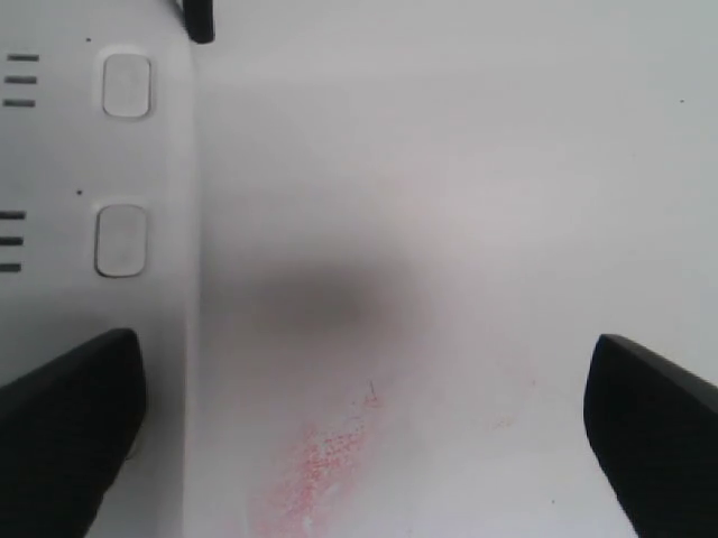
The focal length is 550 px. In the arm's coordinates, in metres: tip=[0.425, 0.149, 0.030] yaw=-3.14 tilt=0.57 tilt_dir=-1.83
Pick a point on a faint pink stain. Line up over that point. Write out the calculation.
Faint pink stain: pixel (325, 460)
Going straight down, the gripper lands at: (333, 387)
Gap right in the image ≈ -0.001 m
Gap up in the image ≈ -0.020 m
Image right, in the arm's axes = (cos(yaw), sin(yaw)) = (cos(-3.14), sin(-3.14)) = (-1.000, -0.002)
Image up, in the arm's axes = (-sin(yaw), cos(yaw)) = (0.002, -1.000)
Move = gap right × image right + gap up × image up = -0.001 × (-1.000, -0.002) + (-0.020) × (0.002, -1.000) = (0.001, 0.020) m
Goal = tip + move = (0.425, 0.149) + (0.001, 0.020) = (0.426, 0.169) m
Distance to move = √(0.001² + 0.020²) = 0.02002 m
Lined up before moving (within 0.02 m)? 0.02002 ≥ 0.02, so no
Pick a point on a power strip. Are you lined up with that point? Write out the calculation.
Power strip: pixel (67, 156)
Going straight down, the gripper lands at: (333, 387)
Gap right in the image ≈ -0.072 m
Gap up in the image ≈ 0.057 m
Image right, in the arm's axes = (cos(yaw), sin(yaw)) = (cos(-3.14), sin(-3.14)) = (-1.000, -0.002)
Image up, in the arm's axes = (-sin(yaw), cos(yaw)) = (0.002, -1.000)
Move = gap right × image right + gap up × image up = -0.072 × (-1.000, -0.002) + 0.057 × (0.002, -1.000) = (0.072, -0.057) m
Goal = tip + move = (0.425, 0.149) + (0.072, -0.057) = (0.497, 0.092) m
Distance to move = √(0.072² + (-0.057)²) = 0.092 m
Lined up (within 0.02 m)? 0.092 ≥ 0.02, so no
